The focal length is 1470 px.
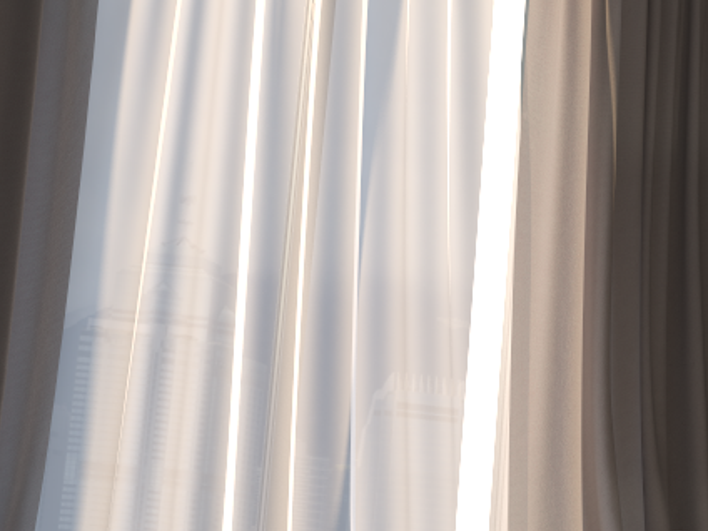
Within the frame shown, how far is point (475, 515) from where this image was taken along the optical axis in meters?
4.36

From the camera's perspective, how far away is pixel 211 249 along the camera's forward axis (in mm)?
3828

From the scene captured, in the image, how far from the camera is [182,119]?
3797 millimetres

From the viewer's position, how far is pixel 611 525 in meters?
4.39

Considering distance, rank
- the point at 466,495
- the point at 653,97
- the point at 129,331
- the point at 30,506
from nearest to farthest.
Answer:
the point at 30,506
the point at 129,331
the point at 466,495
the point at 653,97

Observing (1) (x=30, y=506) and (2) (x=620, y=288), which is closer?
(1) (x=30, y=506)

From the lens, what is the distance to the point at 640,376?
4.61 metres

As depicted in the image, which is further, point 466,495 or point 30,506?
point 466,495

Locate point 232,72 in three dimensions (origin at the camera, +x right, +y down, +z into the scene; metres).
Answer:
(-0.32, -0.51, 3.86)

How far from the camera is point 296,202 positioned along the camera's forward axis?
3.92 m

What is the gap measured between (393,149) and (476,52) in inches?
17.6

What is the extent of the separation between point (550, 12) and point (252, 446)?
5.34ft

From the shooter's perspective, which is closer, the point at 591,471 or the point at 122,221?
the point at 122,221

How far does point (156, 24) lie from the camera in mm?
3712

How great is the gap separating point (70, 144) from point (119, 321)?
454mm

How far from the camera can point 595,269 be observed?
4502 mm

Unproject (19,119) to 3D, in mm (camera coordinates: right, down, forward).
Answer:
(-776, -339, 3380)

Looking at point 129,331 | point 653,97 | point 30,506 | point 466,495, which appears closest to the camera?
point 30,506

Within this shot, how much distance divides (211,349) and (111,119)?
646 millimetres

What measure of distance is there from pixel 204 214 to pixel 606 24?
156 cm

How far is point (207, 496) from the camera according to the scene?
3.78m

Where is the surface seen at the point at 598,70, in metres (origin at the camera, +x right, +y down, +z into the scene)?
(0.77, -0.61, 4.58)

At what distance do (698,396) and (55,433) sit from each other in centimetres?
209
